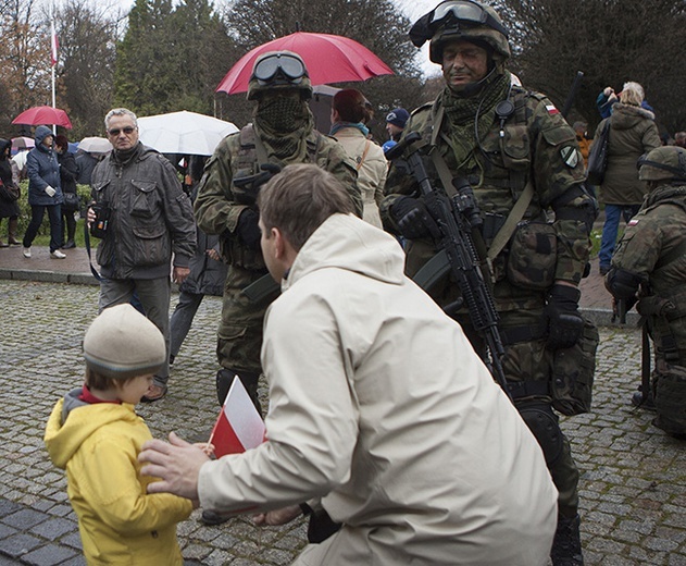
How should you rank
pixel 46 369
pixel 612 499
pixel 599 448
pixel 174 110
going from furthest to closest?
pixel 174 110 > pixel 46 369 > pixel 599 448 > pixel 612 499

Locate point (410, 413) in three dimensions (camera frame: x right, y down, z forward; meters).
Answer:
(0.15, 0.29, 1.93)

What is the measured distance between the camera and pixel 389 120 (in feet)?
30.9

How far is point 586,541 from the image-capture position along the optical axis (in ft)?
12.3

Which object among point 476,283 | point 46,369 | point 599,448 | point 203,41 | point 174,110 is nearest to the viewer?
point 476,283

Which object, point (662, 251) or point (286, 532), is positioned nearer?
point (286, 532)

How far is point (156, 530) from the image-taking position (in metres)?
2.53

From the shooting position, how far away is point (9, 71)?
3597cm

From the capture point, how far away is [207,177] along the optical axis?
443 centimetres

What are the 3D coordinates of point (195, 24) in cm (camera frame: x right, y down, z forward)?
(-943, -1647, 5509)

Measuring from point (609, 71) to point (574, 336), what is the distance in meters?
17.9

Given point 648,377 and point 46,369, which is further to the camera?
point 46,369

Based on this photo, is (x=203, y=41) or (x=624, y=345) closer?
(x=624, y=345)

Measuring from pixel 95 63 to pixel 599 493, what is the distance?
50703 millimetres

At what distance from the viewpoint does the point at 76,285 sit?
11648mm

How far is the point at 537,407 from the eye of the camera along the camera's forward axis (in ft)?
11.3

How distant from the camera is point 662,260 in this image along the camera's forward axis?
499cm

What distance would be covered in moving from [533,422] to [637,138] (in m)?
7.18

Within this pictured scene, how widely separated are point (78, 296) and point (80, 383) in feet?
14.8

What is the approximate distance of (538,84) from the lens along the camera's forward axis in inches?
821

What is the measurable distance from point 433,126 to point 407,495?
2.25m

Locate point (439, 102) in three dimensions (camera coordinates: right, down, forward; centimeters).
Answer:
(44, -81, 389)

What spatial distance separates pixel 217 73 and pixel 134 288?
85.0 feet
